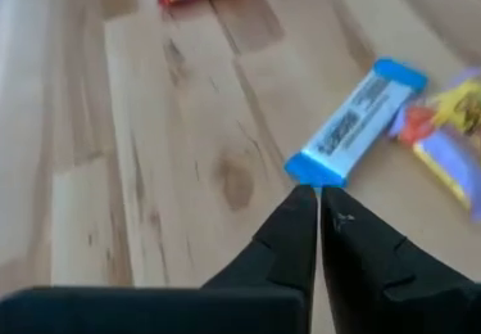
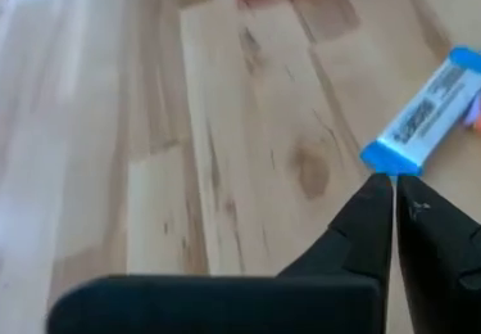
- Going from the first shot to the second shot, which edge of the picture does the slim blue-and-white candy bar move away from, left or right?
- Left
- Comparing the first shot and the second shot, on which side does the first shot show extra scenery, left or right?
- Right
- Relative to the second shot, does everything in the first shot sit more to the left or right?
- Left
